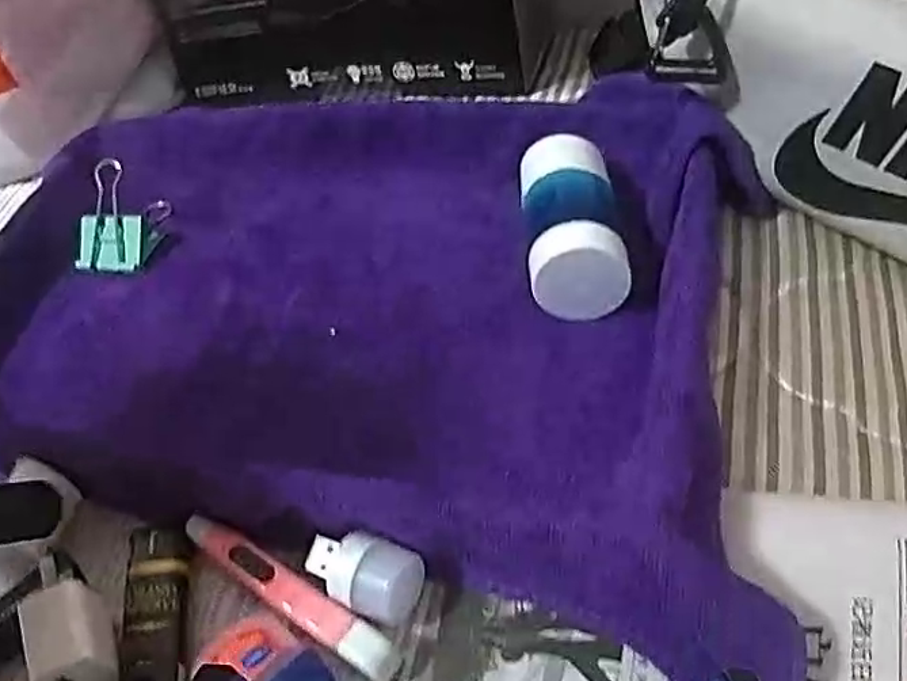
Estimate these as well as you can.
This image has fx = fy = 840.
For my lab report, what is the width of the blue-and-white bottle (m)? Approximately 0.033 meters
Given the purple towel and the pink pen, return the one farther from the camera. The purple towel
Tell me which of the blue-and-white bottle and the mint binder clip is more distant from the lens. The mint binder clip
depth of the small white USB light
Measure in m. Approximately 0.237 meters
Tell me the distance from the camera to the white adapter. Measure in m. Approximately 0.234 meters
